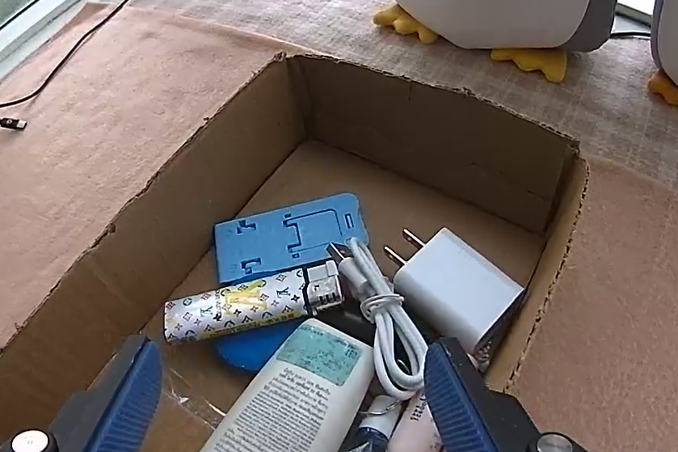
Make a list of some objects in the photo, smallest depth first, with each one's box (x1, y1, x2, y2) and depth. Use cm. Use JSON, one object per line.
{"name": "white power adapter", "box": [384, 228, 524, 363], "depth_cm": 19.5}
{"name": "white charging cable", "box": [336, 238, 427, 401], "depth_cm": 19.8}
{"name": "patterned lighter", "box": [164, 260, 343, 343], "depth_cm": 21.2}
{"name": "blue plastic case", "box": [214, 193, 368, 372], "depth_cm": 25.0}

